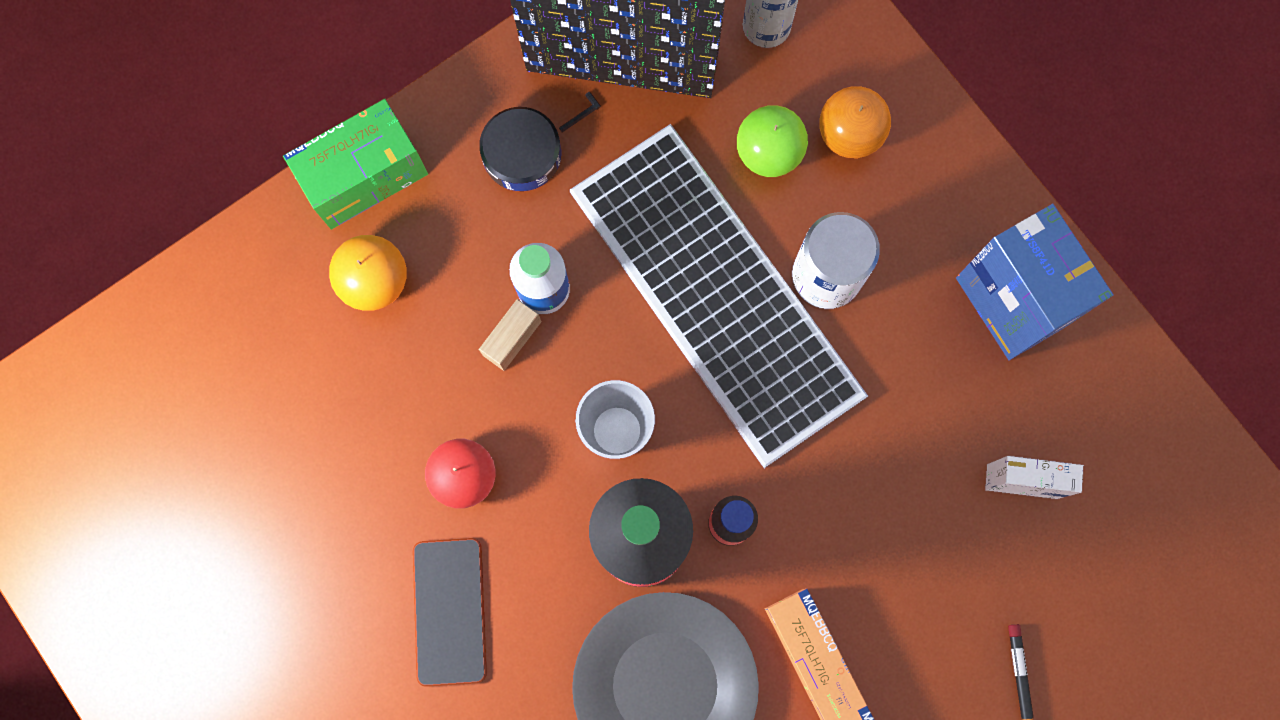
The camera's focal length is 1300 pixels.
further back: the hex key located at (583, 113) or the box located at (1032, 282) - the hex key
the cup located at (615, 419) camera depth - 4.4 ft
the bottle located at (641, 531) camera range - 3.3 ft
straight-line distance the spot at (904, 106) to the box located at (1032, 282) - 1.0 ft
the spot at (996, 572) observed depth - 4.3 ft
the spot at (633, 94) depth from viewpoint - 4.6 ft
